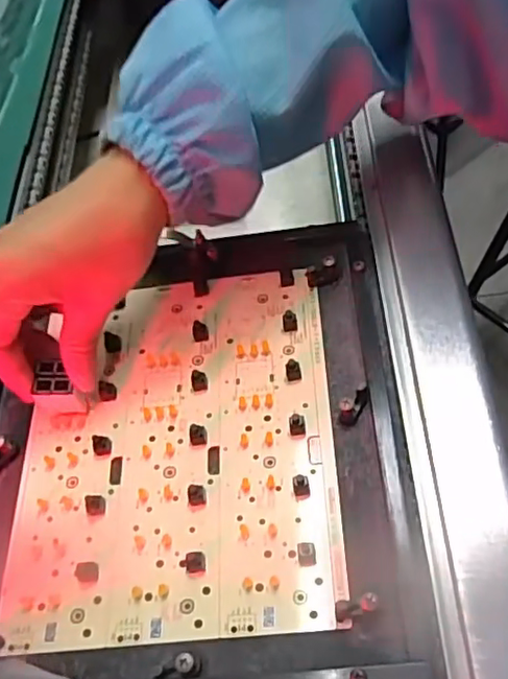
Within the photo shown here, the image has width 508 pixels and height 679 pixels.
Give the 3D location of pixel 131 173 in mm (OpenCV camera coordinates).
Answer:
(-54, -71, 297)

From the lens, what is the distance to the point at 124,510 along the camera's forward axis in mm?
305

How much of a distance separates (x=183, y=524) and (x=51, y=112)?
391 mm

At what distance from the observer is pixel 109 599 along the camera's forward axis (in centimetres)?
27.8

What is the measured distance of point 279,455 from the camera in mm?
310

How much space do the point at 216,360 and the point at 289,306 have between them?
56 mm

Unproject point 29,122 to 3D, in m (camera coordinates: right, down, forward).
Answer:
(-0.176, -0.163, 0.529)

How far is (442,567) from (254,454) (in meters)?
0.109

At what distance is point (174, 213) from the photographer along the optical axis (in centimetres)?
30.5

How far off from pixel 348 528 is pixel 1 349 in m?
0.193

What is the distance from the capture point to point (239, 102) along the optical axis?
0.289 metres

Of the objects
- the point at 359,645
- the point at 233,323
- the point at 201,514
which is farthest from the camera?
the point at 233,323

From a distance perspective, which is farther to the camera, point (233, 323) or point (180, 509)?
point (233, 323)

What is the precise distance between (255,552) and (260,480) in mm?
38

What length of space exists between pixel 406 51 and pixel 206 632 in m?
0.308

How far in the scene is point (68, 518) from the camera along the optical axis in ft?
1.008

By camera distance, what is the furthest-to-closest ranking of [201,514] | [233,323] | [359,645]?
[233,323], [201,514], [359,645]

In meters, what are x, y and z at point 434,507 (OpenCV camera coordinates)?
(0.086, 0.082, 0.277)

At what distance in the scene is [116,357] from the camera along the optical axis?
37.0cm

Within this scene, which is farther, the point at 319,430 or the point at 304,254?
the point at 304,254

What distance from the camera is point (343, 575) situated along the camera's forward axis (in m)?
0.263

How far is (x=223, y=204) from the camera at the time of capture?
1.059 ft
